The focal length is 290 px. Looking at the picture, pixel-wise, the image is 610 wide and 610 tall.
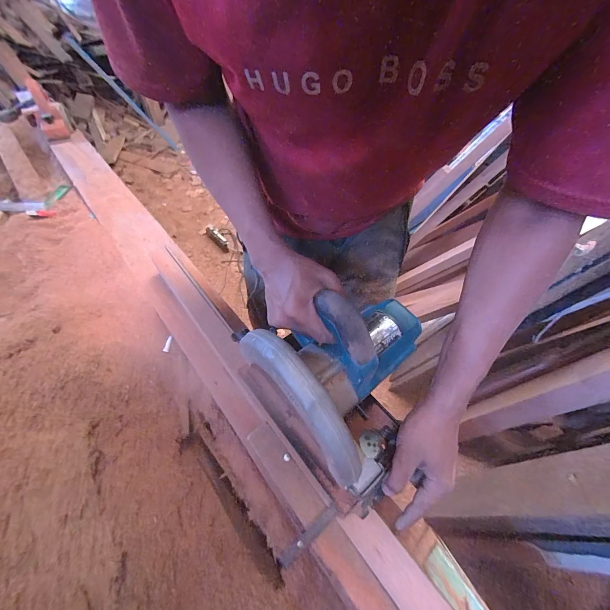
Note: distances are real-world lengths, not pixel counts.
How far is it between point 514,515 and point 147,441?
67.7 cm

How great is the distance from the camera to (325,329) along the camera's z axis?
320 mm

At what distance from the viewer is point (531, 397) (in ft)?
2.209

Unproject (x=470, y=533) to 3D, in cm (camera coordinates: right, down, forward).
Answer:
(34.7, 47.8, 61.4)

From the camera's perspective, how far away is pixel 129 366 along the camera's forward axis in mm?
560

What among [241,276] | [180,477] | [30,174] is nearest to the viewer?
[180,477]

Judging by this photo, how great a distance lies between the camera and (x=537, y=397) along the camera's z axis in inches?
26.30

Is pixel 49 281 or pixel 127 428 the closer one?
pixel 127 428

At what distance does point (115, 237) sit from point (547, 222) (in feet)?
2.921

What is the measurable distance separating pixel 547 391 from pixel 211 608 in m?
0.730

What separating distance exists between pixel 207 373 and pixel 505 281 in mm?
480

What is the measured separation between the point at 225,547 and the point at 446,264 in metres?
1.164

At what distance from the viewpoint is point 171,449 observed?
48.7 cm

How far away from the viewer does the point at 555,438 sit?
60.3cm

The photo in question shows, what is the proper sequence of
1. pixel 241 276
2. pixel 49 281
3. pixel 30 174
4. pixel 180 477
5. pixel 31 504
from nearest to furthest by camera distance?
1. pixel 31 504
2. pixel 180 477
3. pixel 49 281
4. pixel 30 174
5. pixel 241 276

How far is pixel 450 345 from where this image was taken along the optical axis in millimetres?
332

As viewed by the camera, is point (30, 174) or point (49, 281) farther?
point (30, 174)

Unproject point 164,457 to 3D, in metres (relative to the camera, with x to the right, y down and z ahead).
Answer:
(-0.226, 0.245, 0.471)

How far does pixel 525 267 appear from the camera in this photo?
28.5 cm

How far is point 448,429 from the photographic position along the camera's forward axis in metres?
0.319

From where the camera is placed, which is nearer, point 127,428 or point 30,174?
point 127,428

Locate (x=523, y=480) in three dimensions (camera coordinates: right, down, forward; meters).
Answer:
(0.427, 0.342, 0.573)

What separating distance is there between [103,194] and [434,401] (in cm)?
107.8
